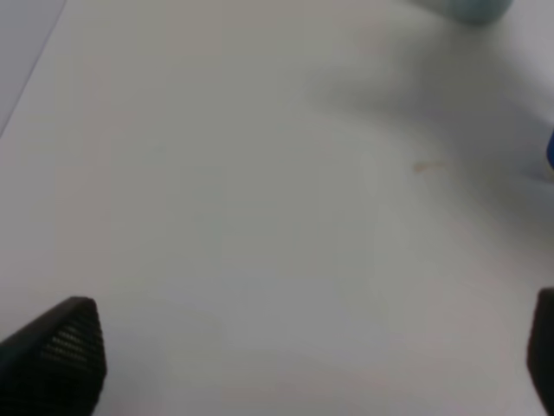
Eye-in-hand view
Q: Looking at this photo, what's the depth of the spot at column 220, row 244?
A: ~38.1 cm
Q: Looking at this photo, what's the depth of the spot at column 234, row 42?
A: ~52.1 cm
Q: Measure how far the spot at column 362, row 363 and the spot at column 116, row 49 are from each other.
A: ~37.8 cm
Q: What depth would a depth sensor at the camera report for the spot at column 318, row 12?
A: ~54.8 cm
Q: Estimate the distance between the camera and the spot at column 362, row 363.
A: ~32.6 cm
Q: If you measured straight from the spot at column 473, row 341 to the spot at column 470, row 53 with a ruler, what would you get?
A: ~29.7 cm
